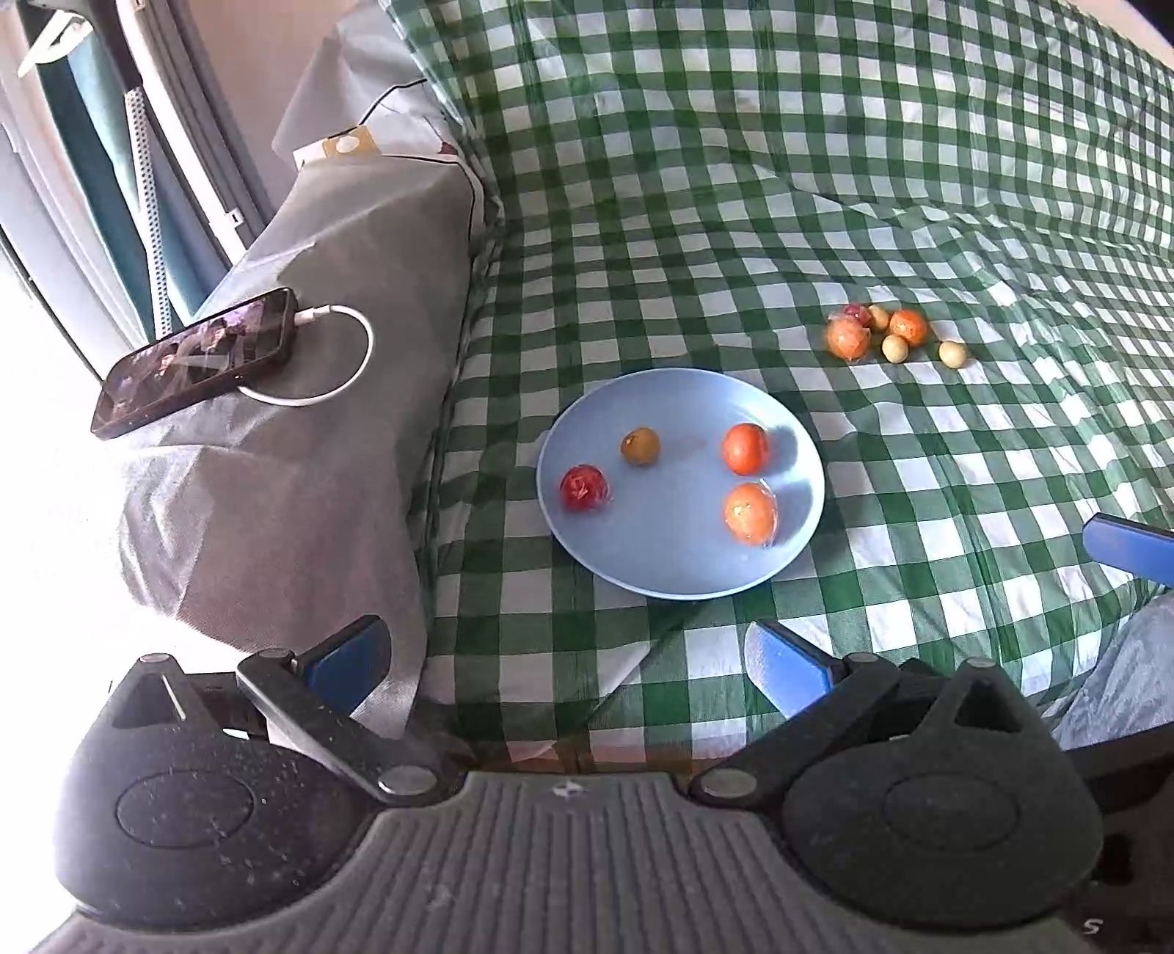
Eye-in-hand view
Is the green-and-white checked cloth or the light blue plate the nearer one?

The light blue plate.

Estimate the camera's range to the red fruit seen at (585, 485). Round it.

Around 0.36 m.

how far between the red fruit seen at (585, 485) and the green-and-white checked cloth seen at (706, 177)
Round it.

Around 0.47 m.

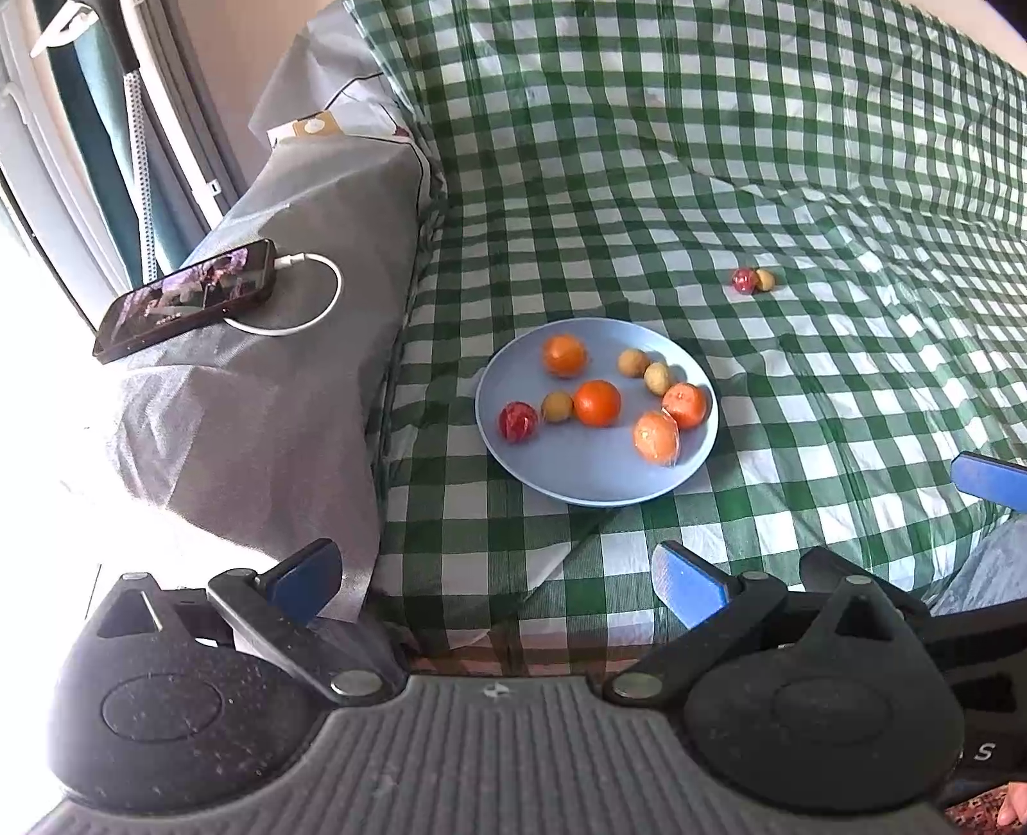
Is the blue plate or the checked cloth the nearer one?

The blue plate.

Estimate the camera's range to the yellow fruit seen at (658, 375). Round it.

Around 0.39 m.

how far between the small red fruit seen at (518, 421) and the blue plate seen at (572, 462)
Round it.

Around 0.05 m.

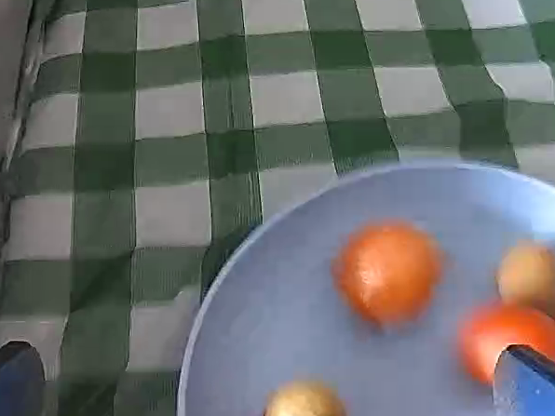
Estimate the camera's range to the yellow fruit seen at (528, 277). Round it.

Around 0.25 m.

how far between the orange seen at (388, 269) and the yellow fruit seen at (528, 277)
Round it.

Around 0.06 m.

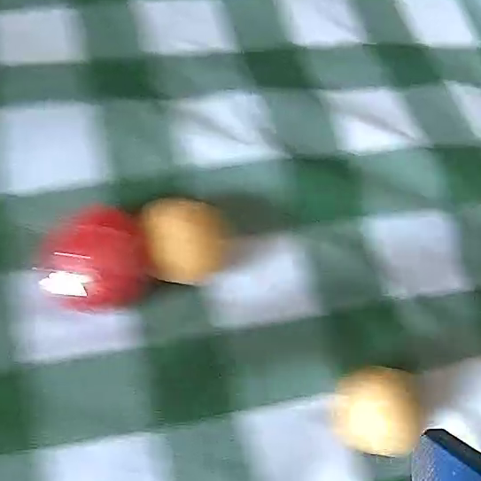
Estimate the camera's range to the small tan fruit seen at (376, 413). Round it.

Around 0.19 m.

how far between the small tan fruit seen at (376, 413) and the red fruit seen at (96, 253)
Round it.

Around 0.10 m.

